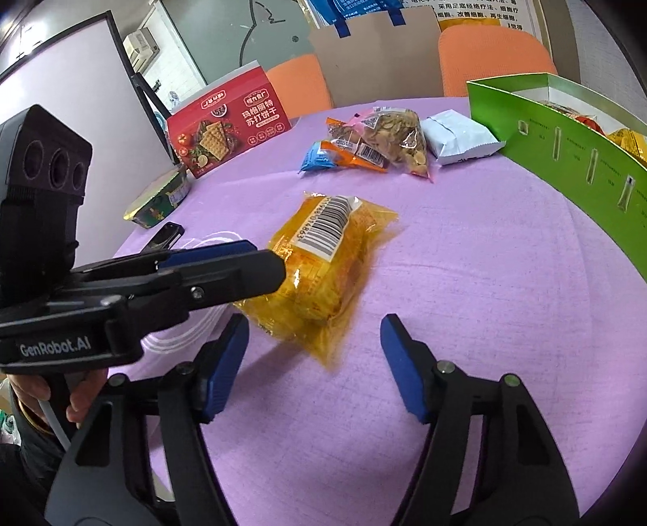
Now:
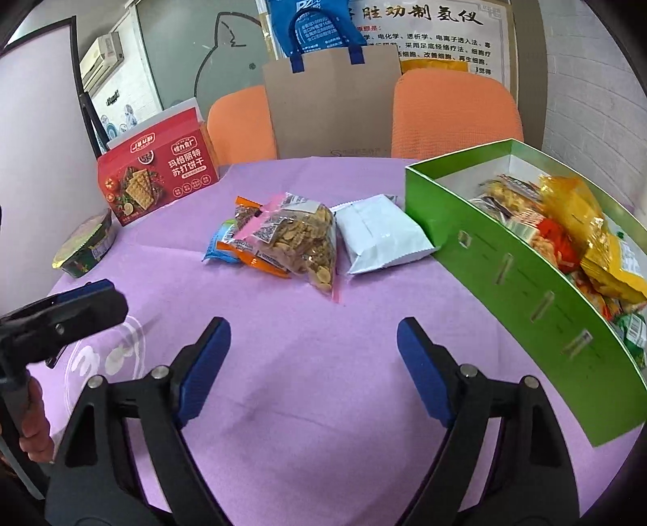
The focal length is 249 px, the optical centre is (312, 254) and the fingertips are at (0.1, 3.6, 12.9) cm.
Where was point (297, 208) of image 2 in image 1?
[389, 110]
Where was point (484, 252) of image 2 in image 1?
[540, 133]
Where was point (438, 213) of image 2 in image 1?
[499, 114]
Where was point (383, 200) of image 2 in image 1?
[453, 113]
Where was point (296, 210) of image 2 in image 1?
[388, 111]
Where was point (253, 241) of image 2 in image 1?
[360, 128]
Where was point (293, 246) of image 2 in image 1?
[393, 133]
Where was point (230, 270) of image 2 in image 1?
[328, 176]
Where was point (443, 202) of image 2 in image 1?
[502, 102]
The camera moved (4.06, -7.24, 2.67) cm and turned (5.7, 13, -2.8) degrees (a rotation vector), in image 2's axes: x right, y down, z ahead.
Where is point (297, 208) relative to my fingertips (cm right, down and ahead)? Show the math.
Match in image 1: (389, 110)
Lens distortion: too large to triangulate
Depth ≈ 18.9 cm
Right of the camera = (x - centre x) * depth / focal length = (297 - 312) * 18.9 / 249 = -1.1 cm
Down from the camera = (y - centre y) * depth / focal length = (208 - 254) * 18.9 / 249 = -3.5 cm
Offset = (right, down, depth) - fingertips = (-1.1, -3.5, 18.9) - (0.1, 3.6, 12.9) = (-1.2, -7.1, 6.0) cm
Between the fingers? no
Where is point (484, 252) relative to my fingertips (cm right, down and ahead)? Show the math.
Match in image 1: (540, 133)
Lens distortion: too large to triangulate
Depth ≈ 13.6 cm
Right of the camera ≈ 11.4 cm
Down from the camera ≈ -0.1 cm
Offset = (right, down, depth) - fingertips = (11.4, -0.1, 13.6) - (0.1, 3.6, 12.9) = (11.3, -3.7, 0.7) cm
Between the fingers? no
